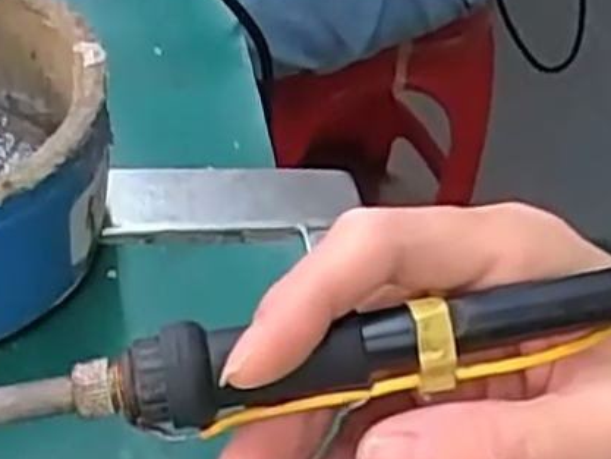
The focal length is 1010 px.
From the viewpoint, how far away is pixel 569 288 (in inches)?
9.10

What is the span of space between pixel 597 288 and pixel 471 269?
2.7cm

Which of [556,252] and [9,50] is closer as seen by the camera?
[556,252]

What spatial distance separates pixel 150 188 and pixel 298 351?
0.158 meters

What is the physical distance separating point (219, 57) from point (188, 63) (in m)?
0.015

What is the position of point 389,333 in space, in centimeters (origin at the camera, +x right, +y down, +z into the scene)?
(1.8, 2.3, 22.8)

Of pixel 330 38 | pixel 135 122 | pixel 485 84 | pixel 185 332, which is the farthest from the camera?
pixel 485 84

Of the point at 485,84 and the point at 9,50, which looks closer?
the point at 9,50

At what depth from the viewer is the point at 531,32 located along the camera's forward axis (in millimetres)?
1223

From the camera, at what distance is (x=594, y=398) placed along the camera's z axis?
0.228 m

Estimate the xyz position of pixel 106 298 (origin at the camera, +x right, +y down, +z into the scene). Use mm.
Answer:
(-66, 23, 330)

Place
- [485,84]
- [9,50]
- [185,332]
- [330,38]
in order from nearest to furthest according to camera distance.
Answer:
[185,332], [9,50], [330,38], [485,84]

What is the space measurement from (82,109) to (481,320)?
0.130 m

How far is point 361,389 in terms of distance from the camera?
228mm

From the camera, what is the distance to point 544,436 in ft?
0.731

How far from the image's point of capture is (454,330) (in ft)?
0.741

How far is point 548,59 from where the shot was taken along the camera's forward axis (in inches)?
50.67

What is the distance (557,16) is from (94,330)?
102.2cm

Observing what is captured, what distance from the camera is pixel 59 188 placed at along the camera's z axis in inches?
10.98

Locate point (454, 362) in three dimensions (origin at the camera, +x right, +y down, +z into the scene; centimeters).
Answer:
(3.3, 2.9, 22.7)

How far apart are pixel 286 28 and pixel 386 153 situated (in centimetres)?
72.0

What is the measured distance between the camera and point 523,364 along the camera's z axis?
23.1 cm

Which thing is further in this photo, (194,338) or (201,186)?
(201,186)
